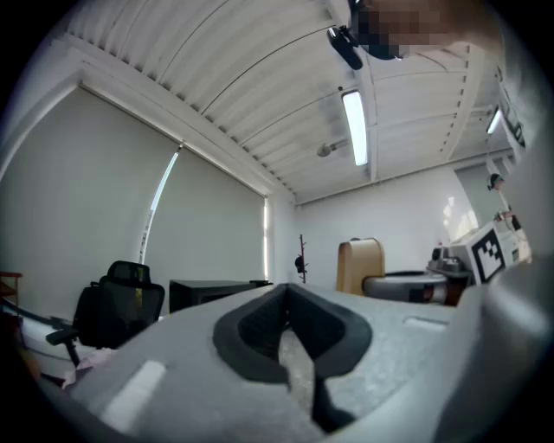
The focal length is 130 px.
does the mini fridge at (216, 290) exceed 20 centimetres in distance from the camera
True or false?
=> true
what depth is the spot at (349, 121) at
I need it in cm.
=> Maybe 111.5 centimetres.
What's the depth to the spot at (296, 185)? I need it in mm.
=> The spot at (296, 185) sits about 2826 millimetres away.
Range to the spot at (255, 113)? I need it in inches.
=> 53.2 inches or so.
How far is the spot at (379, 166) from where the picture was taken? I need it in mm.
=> Depth: 2145 millimetres.
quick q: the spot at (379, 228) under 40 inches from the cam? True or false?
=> false
